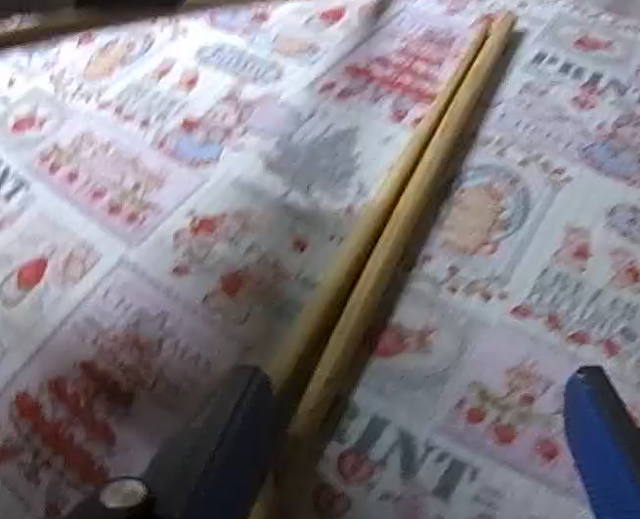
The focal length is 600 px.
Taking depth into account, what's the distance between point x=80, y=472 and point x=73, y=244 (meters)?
That's roughly 0.076 m.

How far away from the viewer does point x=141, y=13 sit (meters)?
Its depth is about 0.146 m.

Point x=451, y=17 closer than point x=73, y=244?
no

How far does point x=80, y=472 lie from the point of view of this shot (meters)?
0.138 m, roughly.

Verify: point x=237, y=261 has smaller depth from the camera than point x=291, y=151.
yes

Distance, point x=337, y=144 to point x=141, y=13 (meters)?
Roughly 0.081 m in a straight line.

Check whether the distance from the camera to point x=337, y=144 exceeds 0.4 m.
no

